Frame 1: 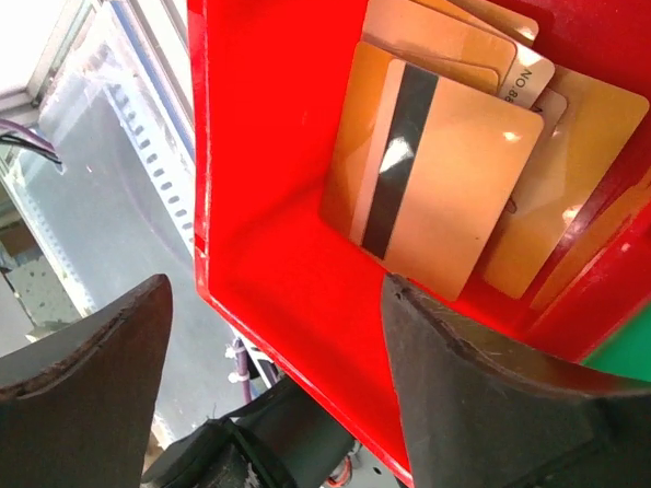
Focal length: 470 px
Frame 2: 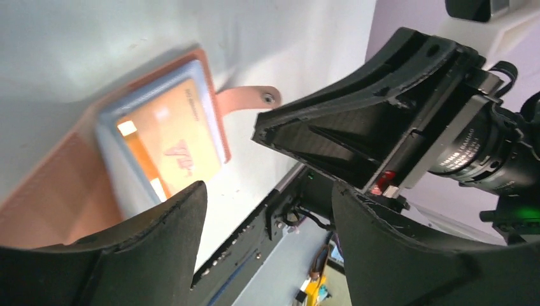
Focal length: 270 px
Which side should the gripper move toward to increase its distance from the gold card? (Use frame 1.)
left
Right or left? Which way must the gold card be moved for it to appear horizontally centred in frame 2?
right
